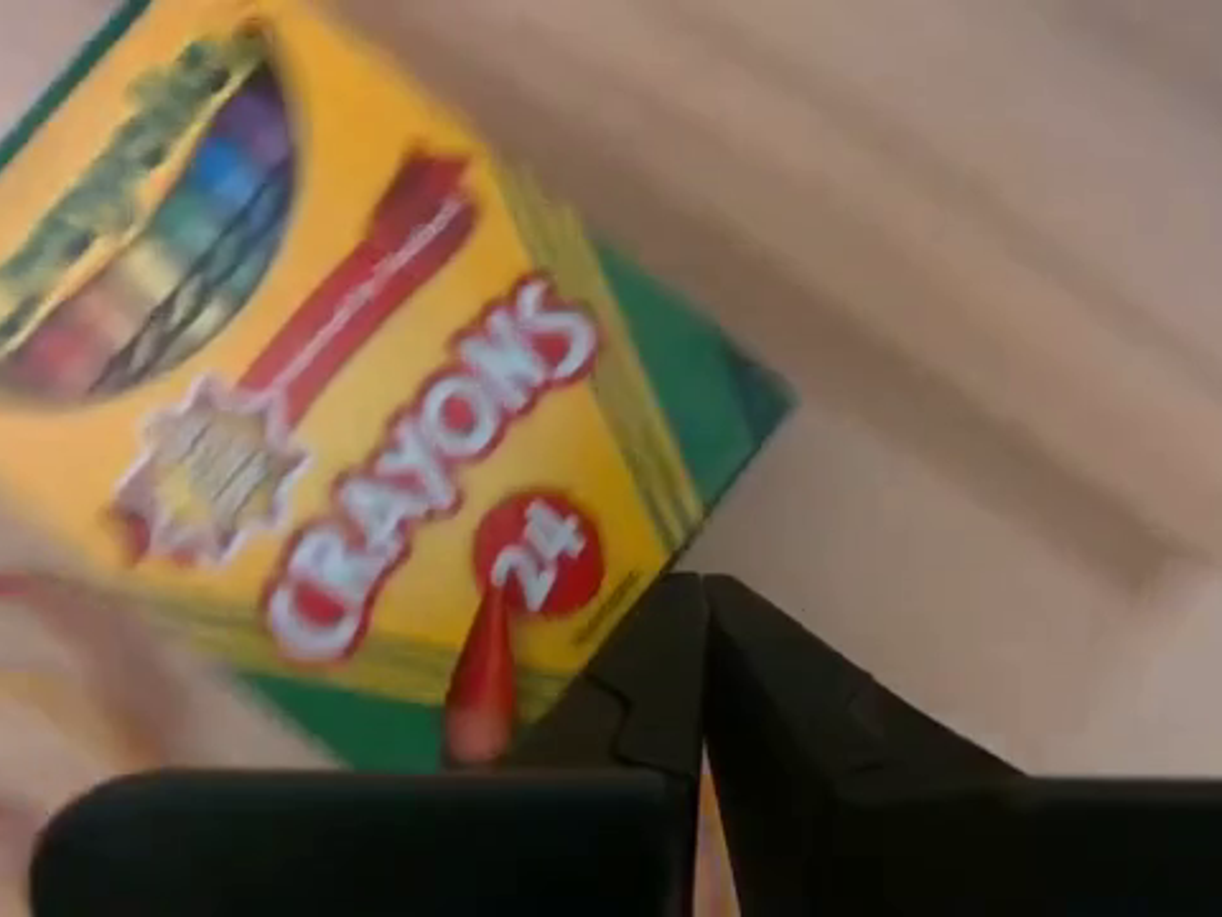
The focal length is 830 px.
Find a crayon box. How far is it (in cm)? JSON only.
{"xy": [250, 322], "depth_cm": 9.9}
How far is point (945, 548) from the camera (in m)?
0.132
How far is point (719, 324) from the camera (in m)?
0.132
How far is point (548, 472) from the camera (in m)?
0.101
